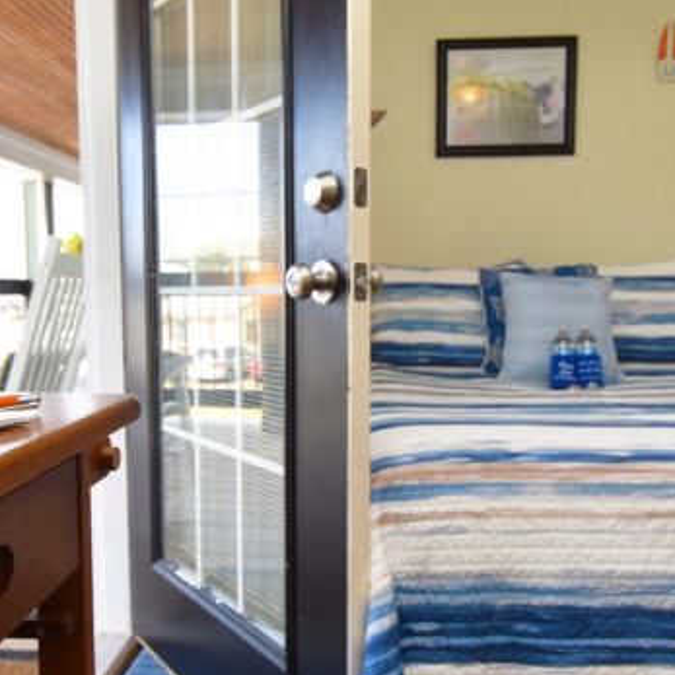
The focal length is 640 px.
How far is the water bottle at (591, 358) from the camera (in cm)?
176.6
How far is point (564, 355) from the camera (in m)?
1.764
